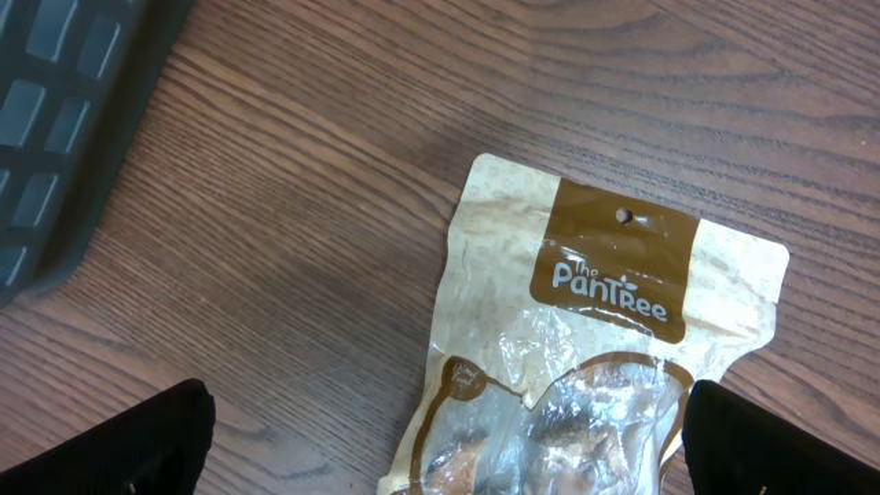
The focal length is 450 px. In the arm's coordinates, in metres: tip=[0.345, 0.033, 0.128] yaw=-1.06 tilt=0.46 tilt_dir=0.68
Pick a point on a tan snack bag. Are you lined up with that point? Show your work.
Tan snack bag: at (609, 296)
Where the gripper would land: (460, 318)
Offset right in the picture ≈ 0.066 m
Offset up in the picture ≈ 0.012 m
Picture right, in the arm's axes = (cos(yaw), sin(yaw)) = (cos(-1.06), sin(-1.06)) = (0.489, -0.872)
Picture up, in the arm's axes = (-sin(yaw), cos(yaw)) = (0.872, 0.489)
Move = offset right · picture right + offset up · picture up = 0.066 · (0.489, -0.872) + 0.012 · (0.872, 0.489) = (0.043, -0.052) m
Goal = tip + move = (0.345, 0.033) + (0.043, -0.052) = (0.388, -0.019) m
Length of the move = √(0.043² + (-0.052)²) = 0.067 m
Lined up (within 0.02 m)? 0.067 ≥ 0.02, so no
